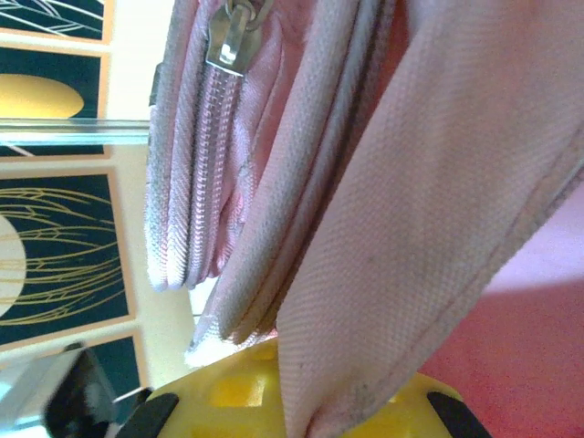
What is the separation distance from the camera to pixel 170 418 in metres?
0.057

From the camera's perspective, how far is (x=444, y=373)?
8.43 inches

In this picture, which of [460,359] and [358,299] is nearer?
[358,299]

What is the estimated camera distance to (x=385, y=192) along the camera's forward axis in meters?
0.068

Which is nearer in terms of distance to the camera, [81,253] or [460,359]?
[460,359]

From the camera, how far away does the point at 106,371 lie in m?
0.698

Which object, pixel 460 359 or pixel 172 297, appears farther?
pixel 172 297

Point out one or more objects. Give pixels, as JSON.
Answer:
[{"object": "closed zipper", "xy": [219, 138]}]

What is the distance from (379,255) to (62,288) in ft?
2.585

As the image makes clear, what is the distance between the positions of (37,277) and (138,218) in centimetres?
21.4

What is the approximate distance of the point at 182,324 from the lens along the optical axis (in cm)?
77.2

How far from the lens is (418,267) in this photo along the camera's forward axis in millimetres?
68

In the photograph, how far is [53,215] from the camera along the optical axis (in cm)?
71.2

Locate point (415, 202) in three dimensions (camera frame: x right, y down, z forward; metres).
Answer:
(0.023, -0.004, 0.068)

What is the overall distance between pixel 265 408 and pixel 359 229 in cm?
3.6

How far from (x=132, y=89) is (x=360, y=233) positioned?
722 mm

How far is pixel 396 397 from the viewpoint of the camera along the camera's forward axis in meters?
0.062

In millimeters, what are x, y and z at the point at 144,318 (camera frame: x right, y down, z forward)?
(-306, 198, 746)
